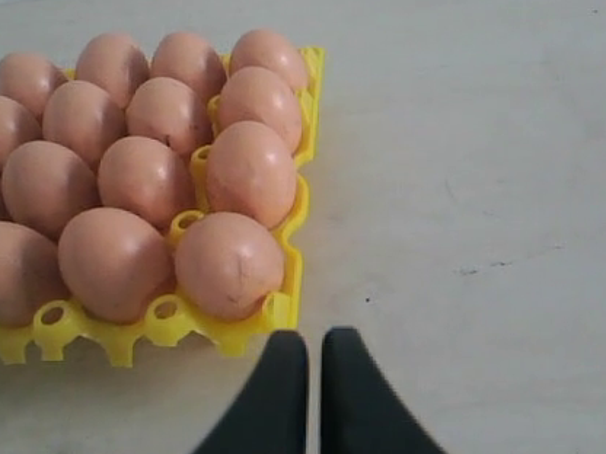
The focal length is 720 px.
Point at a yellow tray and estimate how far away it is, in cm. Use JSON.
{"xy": [61, 322], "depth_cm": 29.0}
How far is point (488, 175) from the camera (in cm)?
38.9
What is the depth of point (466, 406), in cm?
28.5
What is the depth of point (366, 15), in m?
0.55
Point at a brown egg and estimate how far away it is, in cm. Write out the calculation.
Position in the image: (115, 264)
Opposite edges: (76, 218), (150, 302)
Apparent size = sqrt((150 - 76)**2 + (302 - 218)**2) = 112 px
True size ~ 4.6 cm
Distance from the camera = focal length * true size / apparent size = 720 * 4.6 / 112 = 29.6 cm
